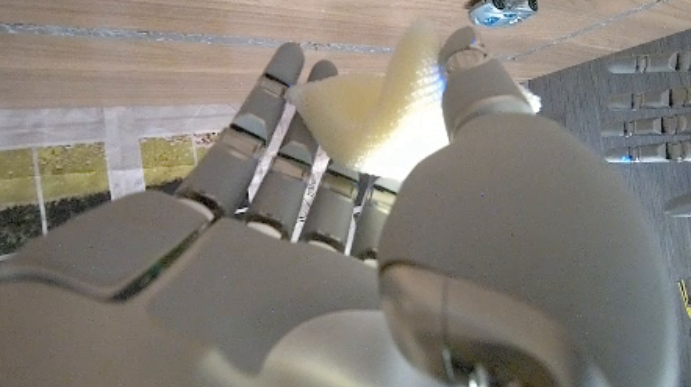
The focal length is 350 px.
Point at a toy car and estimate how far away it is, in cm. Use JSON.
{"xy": [502, 8], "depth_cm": 31.4}
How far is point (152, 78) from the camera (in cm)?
39.7
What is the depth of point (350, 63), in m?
0.430
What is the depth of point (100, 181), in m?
0.472
